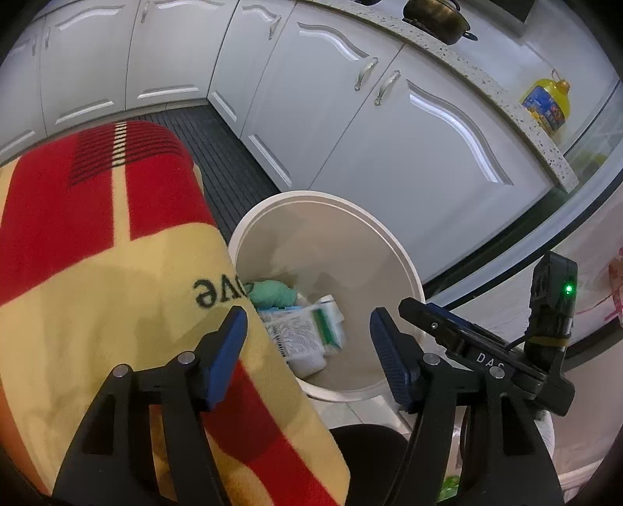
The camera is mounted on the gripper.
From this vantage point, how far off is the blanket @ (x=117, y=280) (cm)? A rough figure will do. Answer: about 10 centimetres
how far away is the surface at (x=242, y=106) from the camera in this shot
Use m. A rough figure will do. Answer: about 0.85 metres
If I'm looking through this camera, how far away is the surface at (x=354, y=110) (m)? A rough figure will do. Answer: about 0.53 metres
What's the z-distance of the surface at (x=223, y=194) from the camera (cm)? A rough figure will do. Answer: about 81 centimetres
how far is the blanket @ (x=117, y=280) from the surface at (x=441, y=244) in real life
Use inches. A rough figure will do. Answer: about 23 inches
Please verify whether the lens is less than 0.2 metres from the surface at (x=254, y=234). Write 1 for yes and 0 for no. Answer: 0
